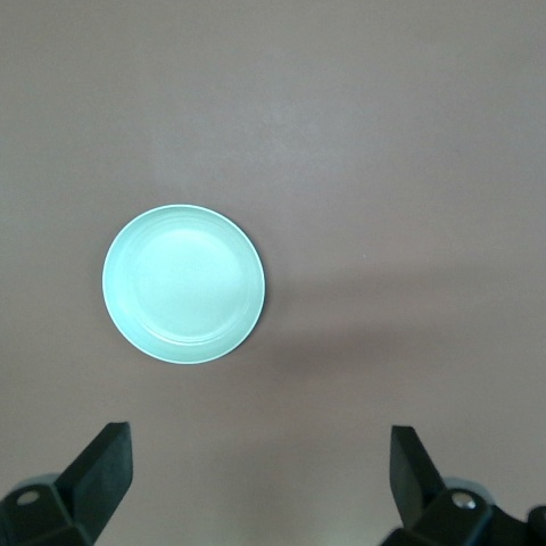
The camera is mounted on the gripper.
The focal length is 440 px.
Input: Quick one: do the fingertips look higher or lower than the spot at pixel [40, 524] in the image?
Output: Higher
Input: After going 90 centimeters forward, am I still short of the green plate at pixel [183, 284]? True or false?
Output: False
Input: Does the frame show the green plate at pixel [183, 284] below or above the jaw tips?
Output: Above
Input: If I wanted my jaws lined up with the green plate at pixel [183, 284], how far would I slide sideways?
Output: 0.125 meters to the left
